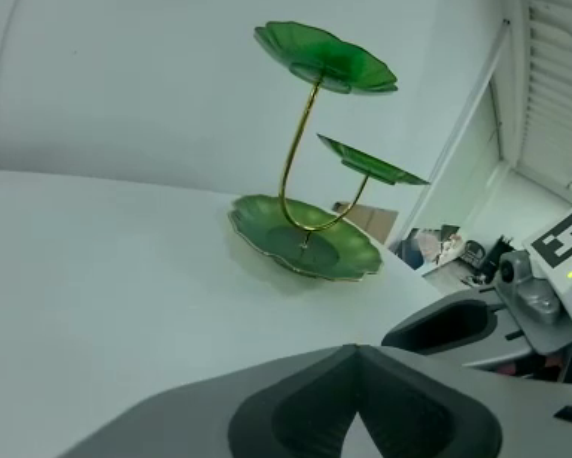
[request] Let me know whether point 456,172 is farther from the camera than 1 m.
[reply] yes
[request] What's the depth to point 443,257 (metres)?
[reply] 3.089 m
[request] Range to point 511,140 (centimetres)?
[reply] 229.6 cm
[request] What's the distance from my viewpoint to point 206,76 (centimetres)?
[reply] 48.2 cm
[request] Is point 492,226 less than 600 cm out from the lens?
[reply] yes
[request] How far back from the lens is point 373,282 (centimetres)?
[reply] 35.7 cm
